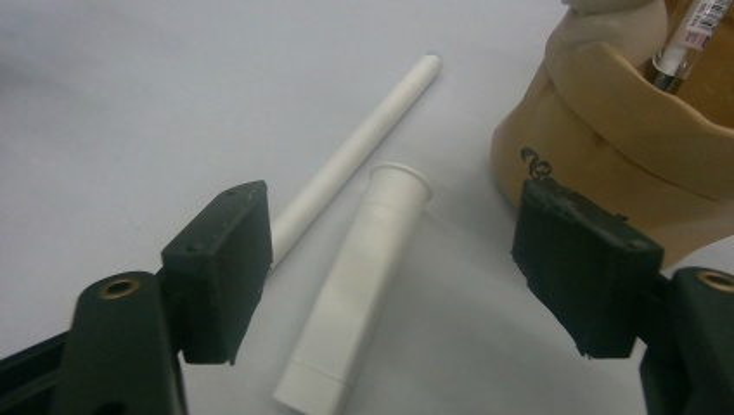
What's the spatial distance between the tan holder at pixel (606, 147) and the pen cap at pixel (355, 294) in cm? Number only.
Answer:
8.4
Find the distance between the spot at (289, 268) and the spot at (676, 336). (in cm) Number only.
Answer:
12.0
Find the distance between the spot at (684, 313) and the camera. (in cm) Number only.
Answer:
5.9
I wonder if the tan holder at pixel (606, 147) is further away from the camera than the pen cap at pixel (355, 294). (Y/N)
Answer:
N.
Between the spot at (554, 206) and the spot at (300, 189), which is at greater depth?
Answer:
spot at (300, 189)
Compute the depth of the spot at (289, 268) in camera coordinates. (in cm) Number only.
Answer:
15.0
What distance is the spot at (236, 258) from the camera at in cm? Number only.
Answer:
7.9
